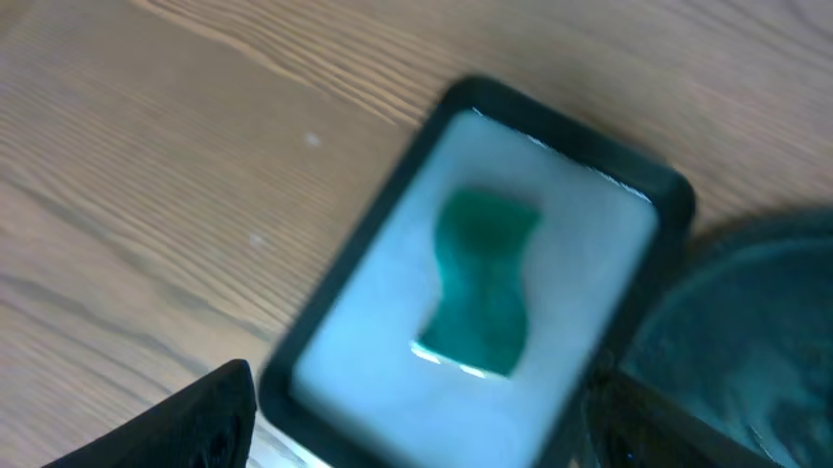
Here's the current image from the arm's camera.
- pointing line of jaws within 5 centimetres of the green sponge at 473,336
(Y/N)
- N
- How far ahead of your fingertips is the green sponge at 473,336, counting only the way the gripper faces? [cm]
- 14 centimetres
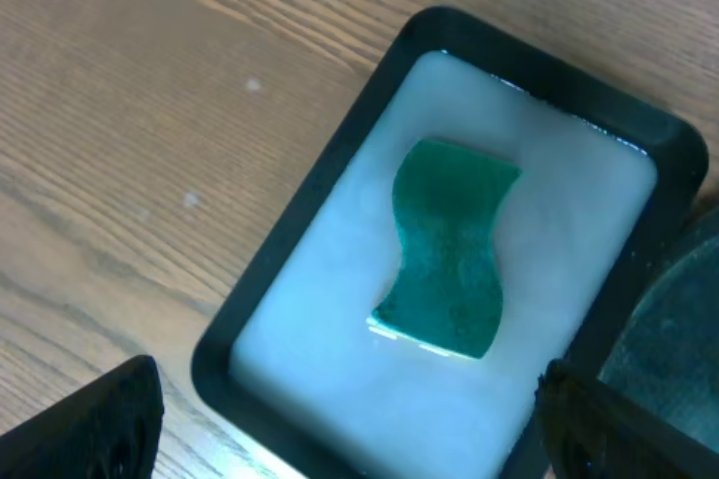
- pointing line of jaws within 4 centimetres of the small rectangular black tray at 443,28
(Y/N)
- N
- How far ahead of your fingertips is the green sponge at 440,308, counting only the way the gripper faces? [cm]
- 14 centimetres
